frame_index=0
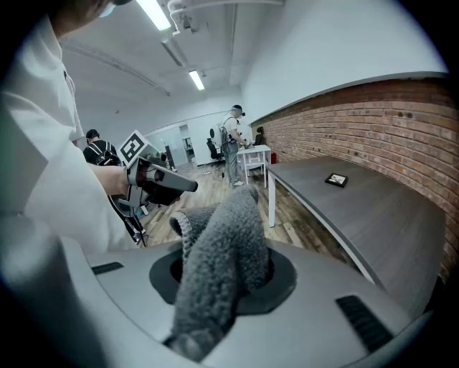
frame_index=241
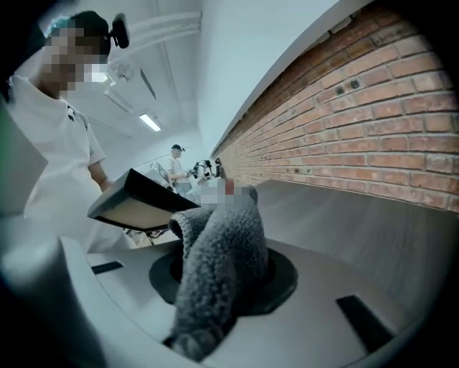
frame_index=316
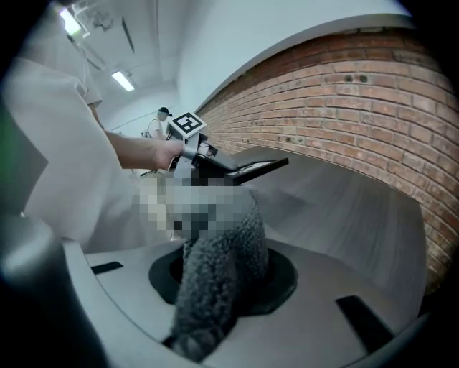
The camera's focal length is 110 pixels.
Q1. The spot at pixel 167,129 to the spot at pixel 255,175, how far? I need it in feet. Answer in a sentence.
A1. Measured in 3D, the distance from the spot at pixel 167,129 to the spot at pixel 255,175 is 0.8 ft.

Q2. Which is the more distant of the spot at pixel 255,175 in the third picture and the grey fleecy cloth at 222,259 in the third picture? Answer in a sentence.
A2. Out of the spot at pixel 255,175 in the third picture and the grey fleecy cloth at 222,259 in the third picture, the one further from the camera is the spot at pixel 255,175 in the third picture.

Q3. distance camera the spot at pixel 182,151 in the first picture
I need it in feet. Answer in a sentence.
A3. From the lens, the spot at pixel 182,151 in the first picture is about 14.3 ft away.

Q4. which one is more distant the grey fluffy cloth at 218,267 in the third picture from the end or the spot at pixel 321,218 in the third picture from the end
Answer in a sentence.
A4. Between the spot at pixel 321,218 in the third picture from the end and the grey fluffy cloth at 218,267 in the third picture from the end, the one that lies farther from the camera is the spot at pixel 321,218 in the third picture from the end.

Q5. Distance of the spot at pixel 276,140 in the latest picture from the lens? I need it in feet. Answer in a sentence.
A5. From where the picture was taken, the spot at pixel 276,140 in the latest picture is about 2.6 ft away.

